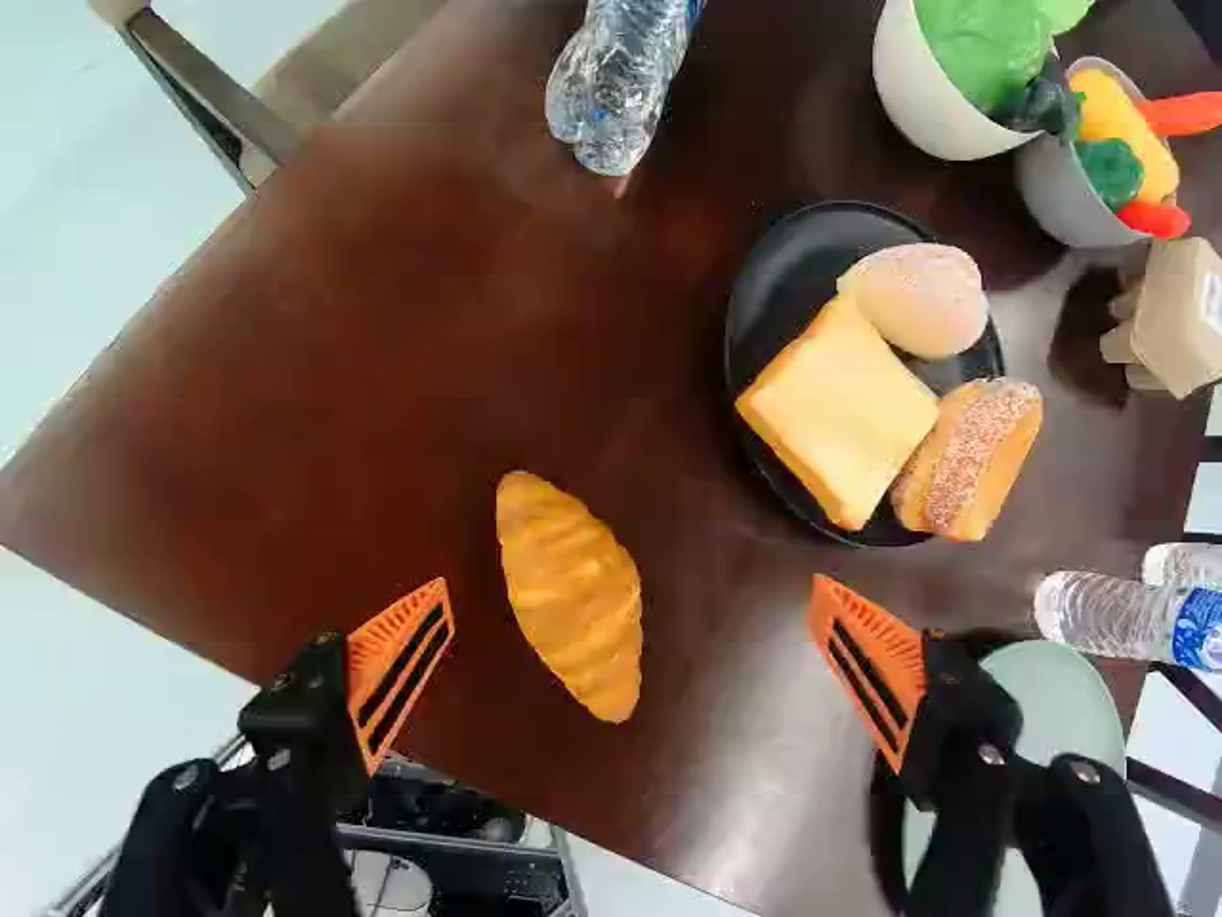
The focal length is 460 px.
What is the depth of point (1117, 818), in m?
0.086
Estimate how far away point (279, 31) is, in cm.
90.5
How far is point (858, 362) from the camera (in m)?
0.292
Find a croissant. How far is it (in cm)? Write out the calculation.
Position in the image: (573, 608)
Edges: (556, 488), (596, 717)
Span in pixels = √((596 - 556)² + (717 - 488)²) = 232 px
Actual span ≈ 12.3 cm
Distance from the camera = focal length · actual span / span in pixels = 460 · 12.3 / 232 = 24.4 cm
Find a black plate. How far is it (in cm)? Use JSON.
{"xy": [774, 295], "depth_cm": 31.5}
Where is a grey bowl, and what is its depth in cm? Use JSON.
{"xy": [1072, 201], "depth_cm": 36.5}
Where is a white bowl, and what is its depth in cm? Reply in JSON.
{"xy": [927, 96], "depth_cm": 32.6}
